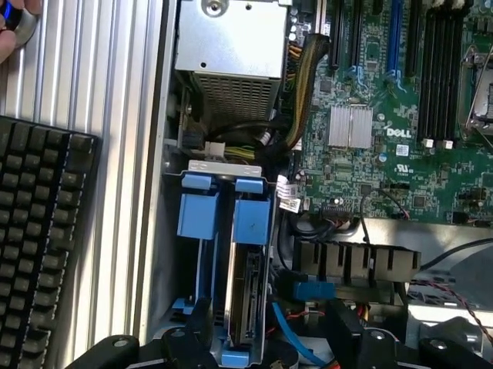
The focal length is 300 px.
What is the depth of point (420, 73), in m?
0.317
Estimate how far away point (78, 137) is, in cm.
30.8
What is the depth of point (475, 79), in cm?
31.5
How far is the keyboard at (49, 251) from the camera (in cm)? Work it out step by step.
Actual size: about 23.7 cm
Edge pixels: (49, 127), (49, 353)
Apparent size = 353 - 127 = 226 px
Distance from the camera = focal length * actual size / apparent size = 300 * 23.7 / 226 = 31.5 cm
